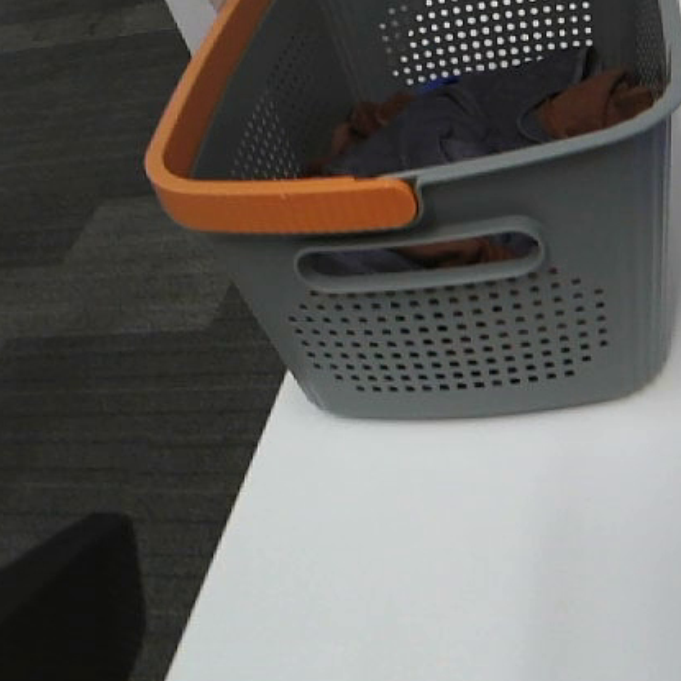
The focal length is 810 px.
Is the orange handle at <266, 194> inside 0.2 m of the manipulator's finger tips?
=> No
